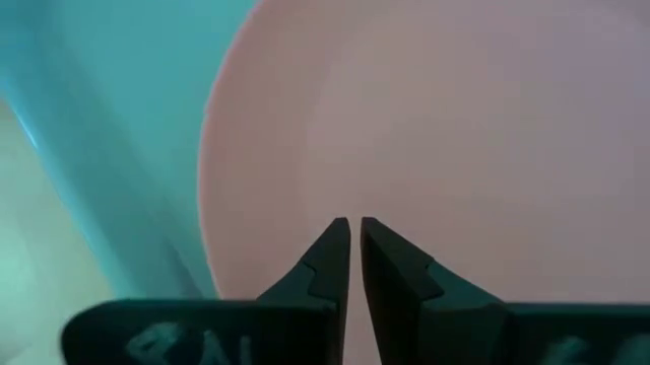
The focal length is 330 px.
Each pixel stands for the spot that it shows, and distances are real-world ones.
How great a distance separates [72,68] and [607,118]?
268 mm

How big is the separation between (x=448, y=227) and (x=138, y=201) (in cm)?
14.9

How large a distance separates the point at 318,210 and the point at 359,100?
0.052m

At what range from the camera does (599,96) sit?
0.138 meters

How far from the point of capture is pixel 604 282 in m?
0.125

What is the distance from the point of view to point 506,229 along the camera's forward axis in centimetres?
13.2

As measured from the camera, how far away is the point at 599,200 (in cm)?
13.0

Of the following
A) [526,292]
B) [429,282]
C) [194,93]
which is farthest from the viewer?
[194,93]

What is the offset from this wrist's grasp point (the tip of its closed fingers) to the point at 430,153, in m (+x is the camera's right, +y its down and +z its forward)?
(0.035, -0.031, 0.031)

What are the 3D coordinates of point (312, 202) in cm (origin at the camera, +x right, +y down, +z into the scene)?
(-0.5, 0.8, 14.0)

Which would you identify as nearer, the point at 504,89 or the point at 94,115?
the point at 504,89

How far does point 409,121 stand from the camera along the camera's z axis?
0.467ft

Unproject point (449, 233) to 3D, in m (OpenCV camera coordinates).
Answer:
(0.052, 0.021, 0.136)

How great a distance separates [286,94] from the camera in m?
0.140

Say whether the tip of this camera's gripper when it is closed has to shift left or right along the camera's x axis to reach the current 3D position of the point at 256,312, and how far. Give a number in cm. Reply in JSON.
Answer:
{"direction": "left", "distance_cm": 1.7}

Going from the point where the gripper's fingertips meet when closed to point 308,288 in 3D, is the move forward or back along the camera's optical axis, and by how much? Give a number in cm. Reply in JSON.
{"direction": "back", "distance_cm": 4.6}

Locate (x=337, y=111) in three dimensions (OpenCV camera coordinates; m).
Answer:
(0.006, -0.032, 0.145)

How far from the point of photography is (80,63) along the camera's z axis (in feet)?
0.600

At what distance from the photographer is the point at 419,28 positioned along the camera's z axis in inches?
5.69

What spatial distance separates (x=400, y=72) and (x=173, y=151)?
4.65 inches

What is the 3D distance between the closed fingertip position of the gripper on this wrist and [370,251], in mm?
17

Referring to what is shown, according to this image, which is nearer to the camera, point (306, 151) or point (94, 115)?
point (306, 151)

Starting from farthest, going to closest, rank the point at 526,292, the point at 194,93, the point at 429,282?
the point at 194,93 → the point at 526,292 → the point at 429,282

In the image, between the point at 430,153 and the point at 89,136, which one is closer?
the point at 430,153

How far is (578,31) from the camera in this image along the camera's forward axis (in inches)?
5.61

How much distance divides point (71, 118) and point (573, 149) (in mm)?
249
